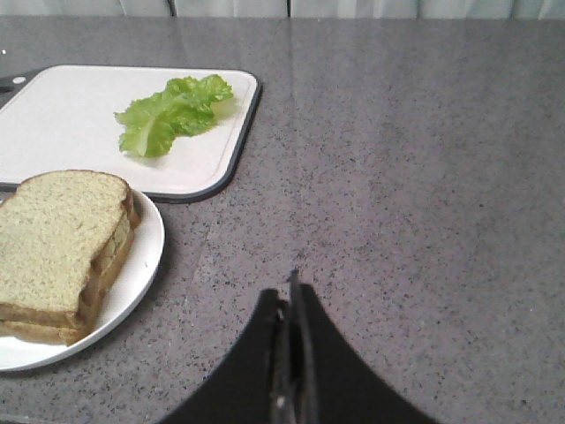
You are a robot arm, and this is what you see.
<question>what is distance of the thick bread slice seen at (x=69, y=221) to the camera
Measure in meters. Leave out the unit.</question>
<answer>0.342</answer>
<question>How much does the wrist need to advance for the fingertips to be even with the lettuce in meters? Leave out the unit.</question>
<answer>0.383</answer>
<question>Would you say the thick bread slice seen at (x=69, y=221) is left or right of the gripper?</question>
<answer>left</answer>
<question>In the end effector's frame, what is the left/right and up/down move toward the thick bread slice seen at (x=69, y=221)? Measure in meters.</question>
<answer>0.169 left, then 0.063 down</answer>
